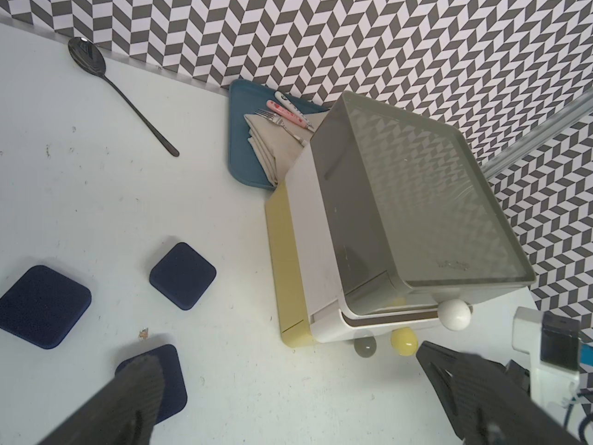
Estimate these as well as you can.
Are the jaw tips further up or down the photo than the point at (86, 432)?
up
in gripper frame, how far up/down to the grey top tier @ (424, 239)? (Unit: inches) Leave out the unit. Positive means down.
3
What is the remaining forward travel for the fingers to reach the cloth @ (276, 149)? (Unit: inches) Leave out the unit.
16
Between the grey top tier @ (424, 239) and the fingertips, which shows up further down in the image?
the fingertips
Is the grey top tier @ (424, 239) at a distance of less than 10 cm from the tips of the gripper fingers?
nope
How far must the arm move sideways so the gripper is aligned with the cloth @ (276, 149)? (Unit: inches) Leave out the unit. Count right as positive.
-1
